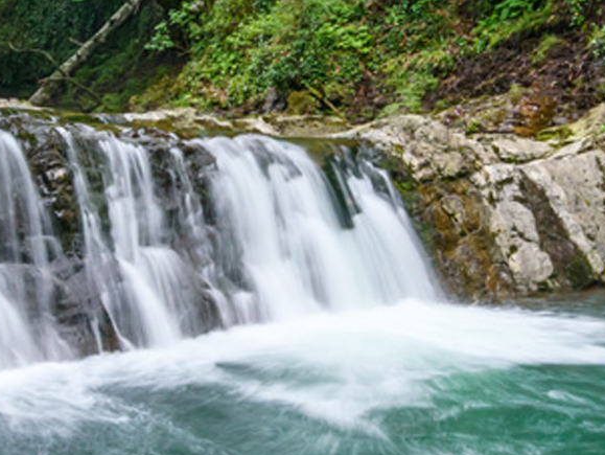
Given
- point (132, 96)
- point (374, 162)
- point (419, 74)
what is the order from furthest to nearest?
point (132, 96), point (419, 74), point (374, 162)

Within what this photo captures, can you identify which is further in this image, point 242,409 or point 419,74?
point 419,74

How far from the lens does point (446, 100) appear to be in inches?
364

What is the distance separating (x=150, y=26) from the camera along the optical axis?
1495 cm

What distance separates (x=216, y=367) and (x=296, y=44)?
6498mm

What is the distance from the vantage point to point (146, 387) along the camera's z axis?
15.3ft

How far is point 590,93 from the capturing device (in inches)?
321

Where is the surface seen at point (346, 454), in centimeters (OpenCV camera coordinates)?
(19, 103, 368)

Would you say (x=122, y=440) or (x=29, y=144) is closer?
(x=122, y=440)

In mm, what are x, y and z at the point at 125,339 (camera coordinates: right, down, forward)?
(-1276, 772, 5425)

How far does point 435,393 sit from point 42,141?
129 inches

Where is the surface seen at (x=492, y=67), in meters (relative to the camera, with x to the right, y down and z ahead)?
(2.36, -2.02, 9.19)

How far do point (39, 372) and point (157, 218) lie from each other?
1520mm

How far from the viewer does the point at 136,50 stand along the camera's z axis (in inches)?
590

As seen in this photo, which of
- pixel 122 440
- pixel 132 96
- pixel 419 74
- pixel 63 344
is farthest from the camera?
pixel 132 96

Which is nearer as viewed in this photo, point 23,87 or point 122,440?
point 122,440

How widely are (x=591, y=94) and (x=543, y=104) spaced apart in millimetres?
500

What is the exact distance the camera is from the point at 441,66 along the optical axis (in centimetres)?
964

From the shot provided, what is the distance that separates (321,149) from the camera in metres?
7.01

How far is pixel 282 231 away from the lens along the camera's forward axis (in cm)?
653

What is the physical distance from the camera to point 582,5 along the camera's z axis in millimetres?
8600

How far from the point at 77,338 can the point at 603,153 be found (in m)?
5.15

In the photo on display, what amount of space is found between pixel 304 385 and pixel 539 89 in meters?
5.30
